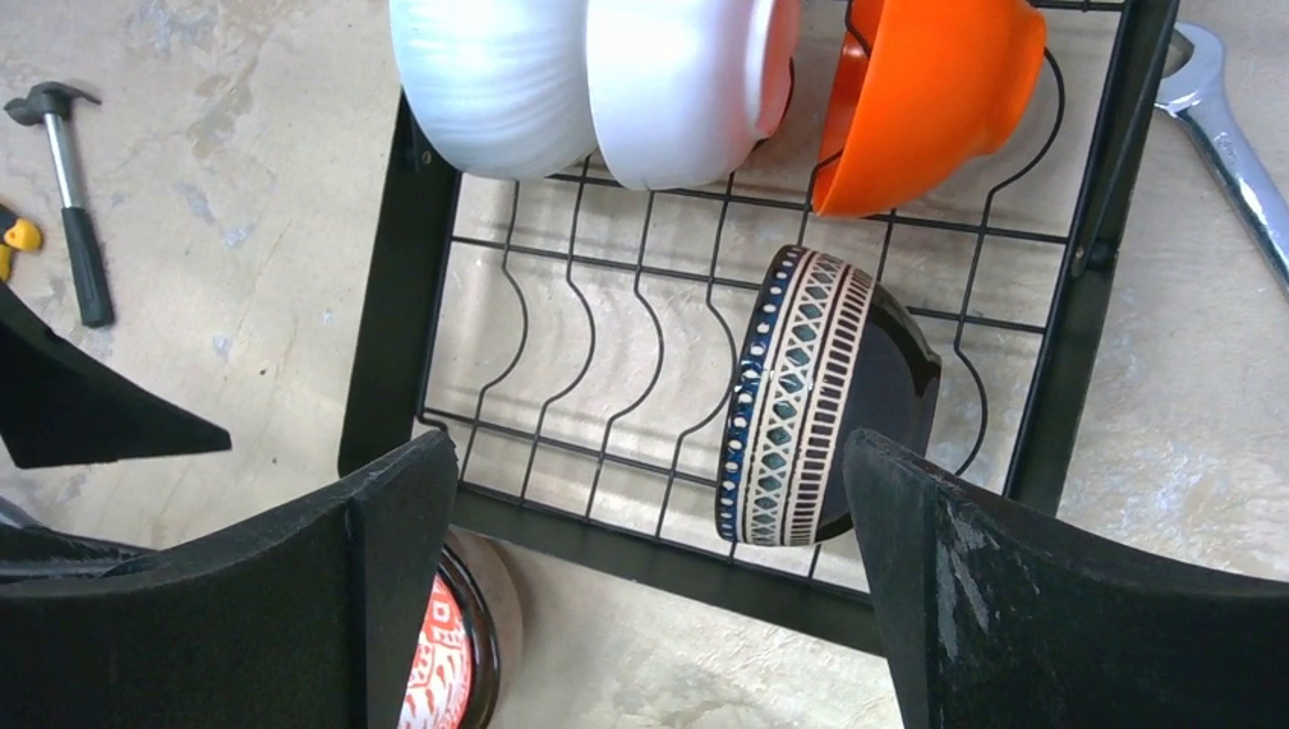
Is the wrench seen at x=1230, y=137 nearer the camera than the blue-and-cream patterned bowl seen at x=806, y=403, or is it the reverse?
the blue-and-cream patterned bowl
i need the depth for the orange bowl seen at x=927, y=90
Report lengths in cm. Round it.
roughly 19 centimetres
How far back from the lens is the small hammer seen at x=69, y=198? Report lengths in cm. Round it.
roughly 44 centimetres
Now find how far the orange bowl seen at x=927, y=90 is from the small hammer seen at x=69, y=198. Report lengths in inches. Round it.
roughly 21 inches
